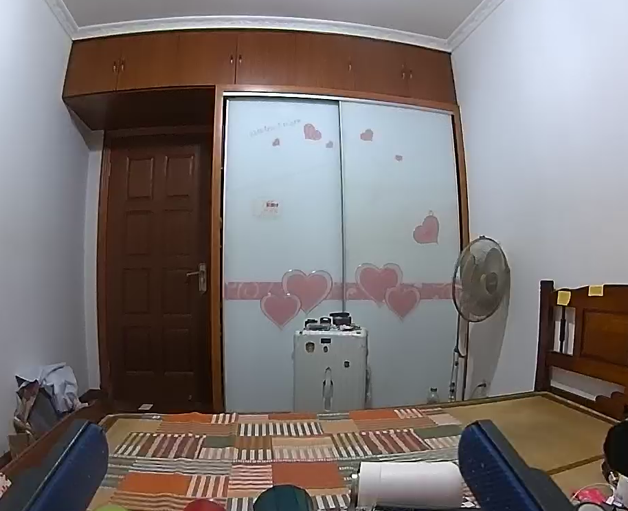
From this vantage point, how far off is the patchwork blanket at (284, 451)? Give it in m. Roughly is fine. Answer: About 1.1 m from the camera.
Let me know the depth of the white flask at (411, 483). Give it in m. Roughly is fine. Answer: I'd estimate 0.4 m.
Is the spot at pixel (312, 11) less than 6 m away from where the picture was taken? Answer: Yes
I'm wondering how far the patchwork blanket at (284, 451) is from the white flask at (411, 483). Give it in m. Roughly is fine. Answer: Approximately 0.8 m.
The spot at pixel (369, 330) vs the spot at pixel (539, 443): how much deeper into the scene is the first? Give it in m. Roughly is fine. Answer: Roughly 1.3 m.
